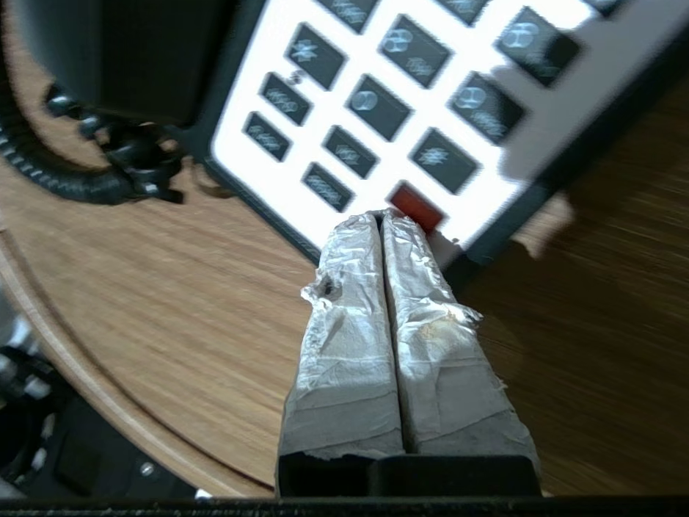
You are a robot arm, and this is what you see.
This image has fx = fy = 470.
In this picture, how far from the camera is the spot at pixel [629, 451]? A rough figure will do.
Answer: It's about 0.15m away.
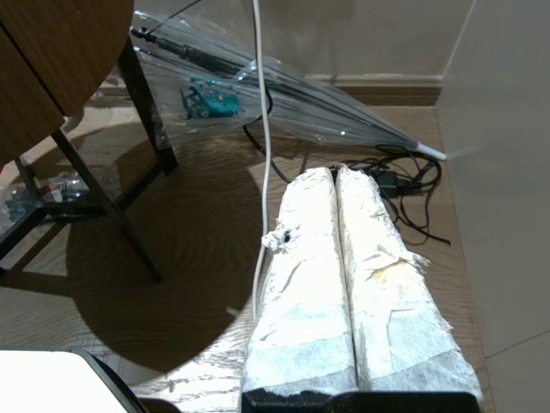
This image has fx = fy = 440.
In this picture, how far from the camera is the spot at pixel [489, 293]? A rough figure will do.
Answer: It's about 0.60m away.
